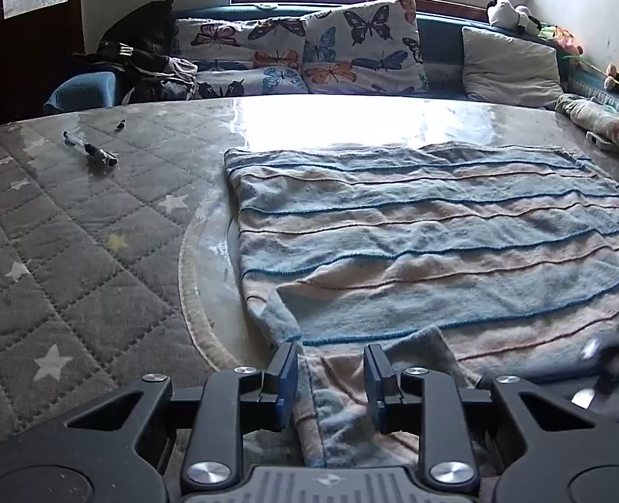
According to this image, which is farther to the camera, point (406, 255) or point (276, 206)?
point (276, 206)

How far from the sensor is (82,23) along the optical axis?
1671 millimetres

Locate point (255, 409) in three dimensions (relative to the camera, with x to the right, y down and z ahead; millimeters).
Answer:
(-14, 41, 103)

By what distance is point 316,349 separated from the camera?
200mm

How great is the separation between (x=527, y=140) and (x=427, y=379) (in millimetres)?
480

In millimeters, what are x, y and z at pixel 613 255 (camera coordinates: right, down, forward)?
(237, 3, 264)

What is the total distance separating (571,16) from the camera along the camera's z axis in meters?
2.00

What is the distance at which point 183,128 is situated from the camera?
447 millimetres

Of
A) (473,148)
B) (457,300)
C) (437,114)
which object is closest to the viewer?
(457,300)

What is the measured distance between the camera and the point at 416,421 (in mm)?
97

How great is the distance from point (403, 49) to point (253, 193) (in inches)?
70.49

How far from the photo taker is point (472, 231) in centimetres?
29.2

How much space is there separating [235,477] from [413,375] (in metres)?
0.06

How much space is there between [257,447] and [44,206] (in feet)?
0.93

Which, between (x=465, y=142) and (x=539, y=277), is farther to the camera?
(x=465, y=142)

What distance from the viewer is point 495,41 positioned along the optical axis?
5.918 ft

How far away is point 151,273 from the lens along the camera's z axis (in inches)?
9.68

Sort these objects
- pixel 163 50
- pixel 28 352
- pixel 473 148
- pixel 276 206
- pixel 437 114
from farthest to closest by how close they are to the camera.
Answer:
1. pixel 163 50
2. pixel 437 114
3. pixel 473 148
4. pixel 276 206
5. pixel 28 352

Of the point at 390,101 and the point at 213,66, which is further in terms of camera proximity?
the point at 213,66

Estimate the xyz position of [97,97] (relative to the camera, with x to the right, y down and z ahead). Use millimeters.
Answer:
(-708, -505, 1188)

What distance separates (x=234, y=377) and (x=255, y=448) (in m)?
0.07

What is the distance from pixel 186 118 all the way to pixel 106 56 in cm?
120.3

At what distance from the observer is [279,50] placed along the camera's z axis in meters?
1.70
